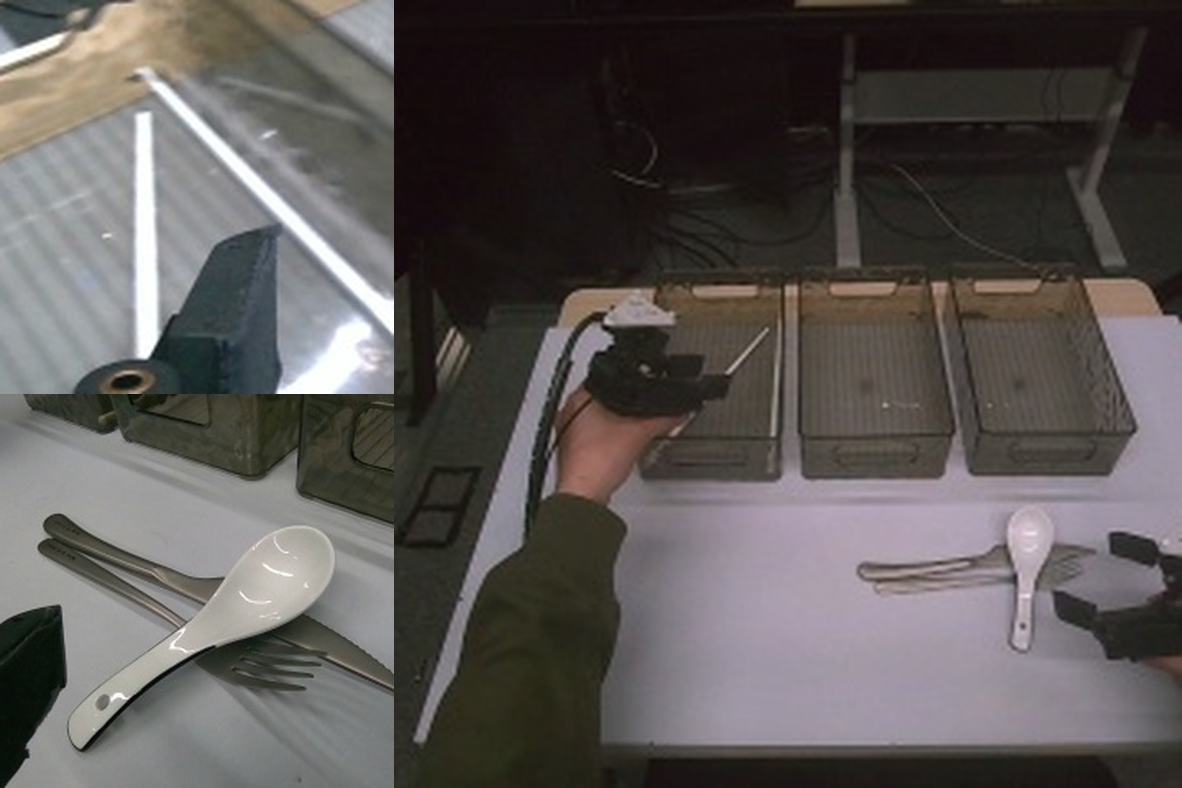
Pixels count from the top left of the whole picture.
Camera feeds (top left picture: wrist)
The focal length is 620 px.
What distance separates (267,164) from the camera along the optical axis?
27.3 centimetres

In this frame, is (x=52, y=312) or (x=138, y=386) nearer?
(x=138, y=386)

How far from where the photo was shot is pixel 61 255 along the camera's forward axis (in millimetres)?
261

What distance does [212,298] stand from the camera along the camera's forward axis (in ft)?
0.271

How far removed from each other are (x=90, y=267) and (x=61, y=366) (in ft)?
0.137

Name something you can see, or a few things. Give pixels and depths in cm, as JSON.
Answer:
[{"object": "thin white stick", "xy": [146, 226], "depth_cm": 26.5}]

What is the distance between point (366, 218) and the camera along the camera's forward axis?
22.8 cm

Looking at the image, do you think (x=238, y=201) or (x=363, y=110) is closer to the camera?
(x=363, y=110)

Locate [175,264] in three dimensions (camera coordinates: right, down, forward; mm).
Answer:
(-7, 27, 252)

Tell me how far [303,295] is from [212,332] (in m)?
0.166

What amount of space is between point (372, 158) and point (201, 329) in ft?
0.472

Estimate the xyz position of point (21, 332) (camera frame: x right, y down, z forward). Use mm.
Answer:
(-62, 50, 242)

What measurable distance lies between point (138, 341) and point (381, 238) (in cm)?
9.8

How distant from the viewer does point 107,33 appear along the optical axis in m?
0.300

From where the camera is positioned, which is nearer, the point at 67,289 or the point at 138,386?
the point at 138,386

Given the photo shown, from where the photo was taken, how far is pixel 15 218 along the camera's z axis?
10.89 inches

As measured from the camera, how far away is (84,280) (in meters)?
0.253

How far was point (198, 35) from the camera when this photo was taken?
277mm
